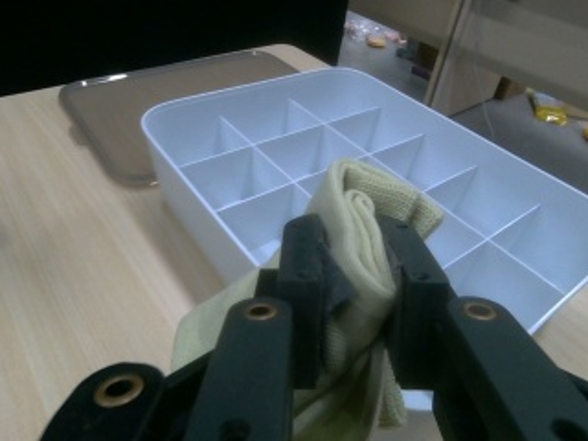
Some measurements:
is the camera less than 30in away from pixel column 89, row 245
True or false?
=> true
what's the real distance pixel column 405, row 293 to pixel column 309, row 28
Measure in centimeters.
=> ~109.6cm
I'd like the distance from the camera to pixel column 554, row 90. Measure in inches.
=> I'd estimate 58.9in.
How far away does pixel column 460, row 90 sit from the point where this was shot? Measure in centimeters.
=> 203.3cm or so.
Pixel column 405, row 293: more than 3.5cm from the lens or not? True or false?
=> true
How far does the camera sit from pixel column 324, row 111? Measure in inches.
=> Pixel column 324, row 111 sits about 17.2in away.
